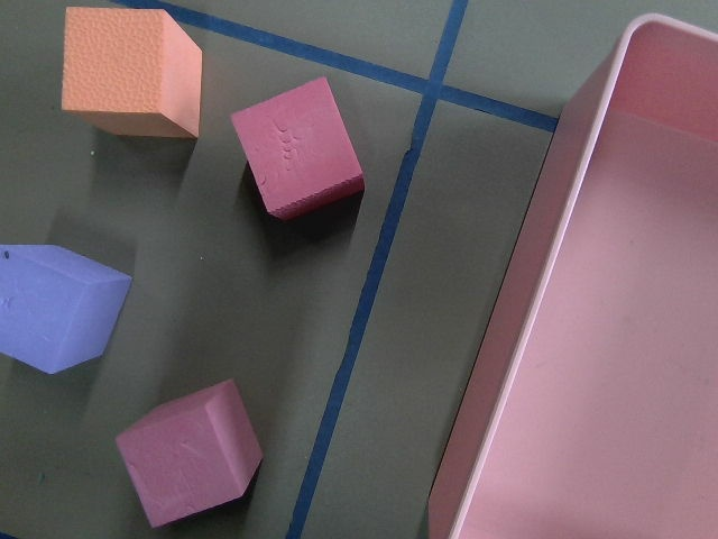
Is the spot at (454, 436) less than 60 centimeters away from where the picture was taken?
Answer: yes
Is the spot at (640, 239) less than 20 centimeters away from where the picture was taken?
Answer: no
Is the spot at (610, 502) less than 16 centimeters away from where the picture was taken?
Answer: no
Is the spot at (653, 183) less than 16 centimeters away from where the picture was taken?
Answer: no
